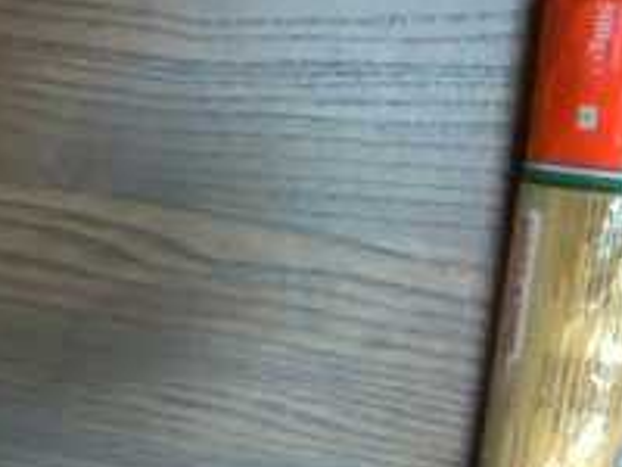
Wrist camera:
- depth to pixel <312, 14> (cm): 29
- pixel <620, 250> observed depth (cm): 28
- real distance pixel <433, 32> to pixel <312, 14> (cm): 3
- real distance pixel <7, 350> to pixel <620, 250> (cm): 17
